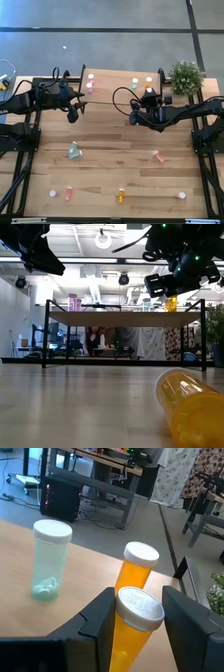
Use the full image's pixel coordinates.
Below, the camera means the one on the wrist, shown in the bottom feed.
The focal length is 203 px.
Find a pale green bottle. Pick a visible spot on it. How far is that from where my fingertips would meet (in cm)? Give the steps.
Where the fingertips would meet: at (140, 594), depth: about 10.9 cm
Pale green bottle: at (49, 560), depth: about 14.5 cm
Ahead = object depth - fingertip depth = 14.5 - 10.9 = 3.6 cm
Right of the fingertips: about -6.2 cm
Down from the fingertips: about -1.8 cm
Straight-line distance = sqrt(ahead^2 + right^2 + down^2) = sqrt(3.6^2 + (-6.2)^2 + (-1.8)^2) = 7.4 cm
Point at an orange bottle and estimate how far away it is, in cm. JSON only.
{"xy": [133, 569], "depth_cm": 15.2}
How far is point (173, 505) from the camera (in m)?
4.742
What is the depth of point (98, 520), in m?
2.982
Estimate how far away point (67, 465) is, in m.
2.888
